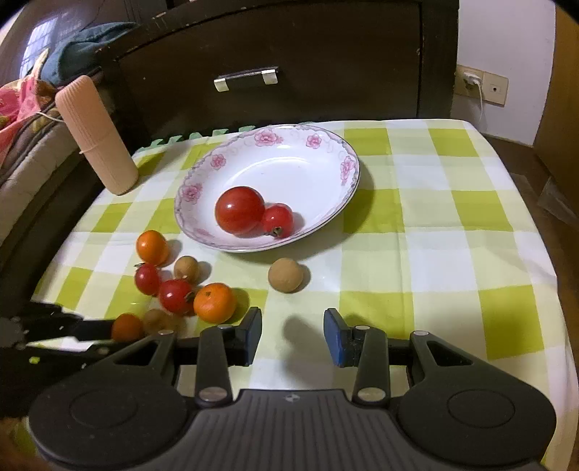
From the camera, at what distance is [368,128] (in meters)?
0.309

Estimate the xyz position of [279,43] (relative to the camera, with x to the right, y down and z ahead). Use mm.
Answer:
(-16, -258, 261)

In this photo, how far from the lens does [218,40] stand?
0.867ft

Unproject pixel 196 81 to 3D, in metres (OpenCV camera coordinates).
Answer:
(-0.140, -0.248, 0.320)

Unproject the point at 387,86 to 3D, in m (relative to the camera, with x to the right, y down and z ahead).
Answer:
(0.120, -0.208, 0.278)

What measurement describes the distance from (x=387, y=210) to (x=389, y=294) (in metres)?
0.084

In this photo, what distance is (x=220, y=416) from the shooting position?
0.048 meters

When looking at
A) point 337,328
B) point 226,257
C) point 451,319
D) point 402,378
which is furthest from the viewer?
point 226,257

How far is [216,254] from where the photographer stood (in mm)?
242

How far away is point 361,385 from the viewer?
0.061 meters

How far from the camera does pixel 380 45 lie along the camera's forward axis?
0.237m

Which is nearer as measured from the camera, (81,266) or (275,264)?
(275,264)

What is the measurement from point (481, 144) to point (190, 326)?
1.237 ft

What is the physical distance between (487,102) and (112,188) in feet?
2.938

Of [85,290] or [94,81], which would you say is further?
[94,81]

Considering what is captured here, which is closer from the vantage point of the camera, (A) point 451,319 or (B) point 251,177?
(A) point 451,319

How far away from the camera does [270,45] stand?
0.868ft

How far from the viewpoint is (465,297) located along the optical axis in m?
0.171

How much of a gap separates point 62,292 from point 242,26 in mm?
401

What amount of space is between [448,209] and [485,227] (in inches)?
1.58

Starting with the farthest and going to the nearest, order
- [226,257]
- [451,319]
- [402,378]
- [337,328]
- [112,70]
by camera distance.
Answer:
1. [112,70]
2. [226,257]
3. [451,319]
4. [402,378]
5. [337,328]

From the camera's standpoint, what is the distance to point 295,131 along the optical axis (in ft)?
0.946

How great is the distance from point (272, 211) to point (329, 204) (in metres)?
0.052
